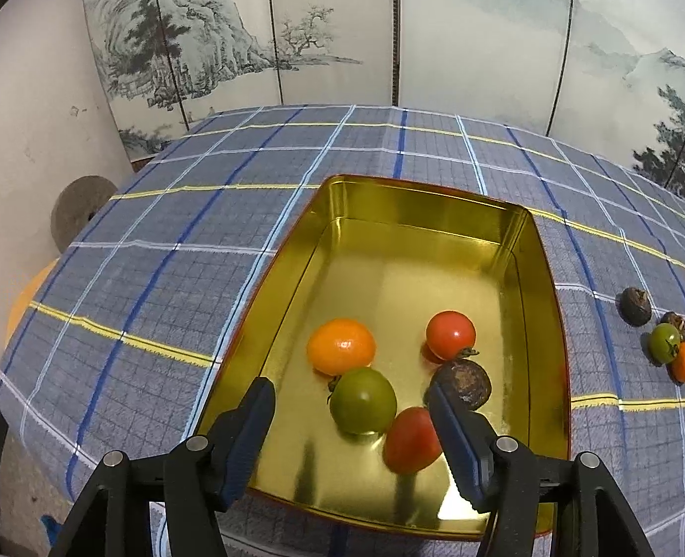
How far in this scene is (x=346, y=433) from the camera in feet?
0.52

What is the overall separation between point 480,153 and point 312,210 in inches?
12.27

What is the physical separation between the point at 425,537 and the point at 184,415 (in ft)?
0.53

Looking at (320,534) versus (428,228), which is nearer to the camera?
(320,534)

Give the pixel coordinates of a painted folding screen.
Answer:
(473, 42)

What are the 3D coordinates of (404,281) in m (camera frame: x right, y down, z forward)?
(0.048, 0.002, 0.231)

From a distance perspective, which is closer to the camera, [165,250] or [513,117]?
[165,250]

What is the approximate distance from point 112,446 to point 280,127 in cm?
51.5

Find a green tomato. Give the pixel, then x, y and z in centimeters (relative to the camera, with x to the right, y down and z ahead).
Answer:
(363,400), at (1.0, 5.9, 13.9)

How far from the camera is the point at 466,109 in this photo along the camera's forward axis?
0.77 meters

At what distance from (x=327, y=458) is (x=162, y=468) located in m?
0.11

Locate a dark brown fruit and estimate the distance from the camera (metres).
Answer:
(466,382), 0.151 metres

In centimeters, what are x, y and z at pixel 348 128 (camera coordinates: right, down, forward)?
(0.8, -24.7, 45.8)

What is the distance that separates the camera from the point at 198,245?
0.28 meters

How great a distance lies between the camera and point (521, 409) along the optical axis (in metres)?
0.16

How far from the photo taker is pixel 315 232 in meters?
0.24

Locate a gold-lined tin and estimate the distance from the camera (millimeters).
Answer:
(543,285), 174 millimeters

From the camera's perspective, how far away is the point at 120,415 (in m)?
0.16

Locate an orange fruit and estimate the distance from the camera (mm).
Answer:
(341,347), 162 mm

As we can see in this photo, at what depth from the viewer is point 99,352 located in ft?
0.65

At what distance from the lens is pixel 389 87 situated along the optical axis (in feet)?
2.57

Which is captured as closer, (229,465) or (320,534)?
(229,465)
